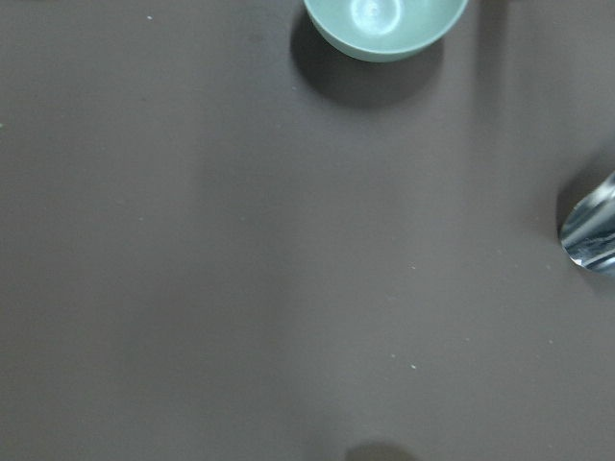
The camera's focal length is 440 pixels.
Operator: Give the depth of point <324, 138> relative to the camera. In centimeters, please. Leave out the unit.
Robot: 38.7
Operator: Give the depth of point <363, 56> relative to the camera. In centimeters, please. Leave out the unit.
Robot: 35.0
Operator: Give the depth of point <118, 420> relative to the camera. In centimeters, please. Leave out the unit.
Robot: 37.0
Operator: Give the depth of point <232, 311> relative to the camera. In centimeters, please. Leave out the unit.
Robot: 37.7
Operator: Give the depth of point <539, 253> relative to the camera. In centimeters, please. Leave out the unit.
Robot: 38.0
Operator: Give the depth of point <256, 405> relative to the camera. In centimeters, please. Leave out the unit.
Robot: 37.1
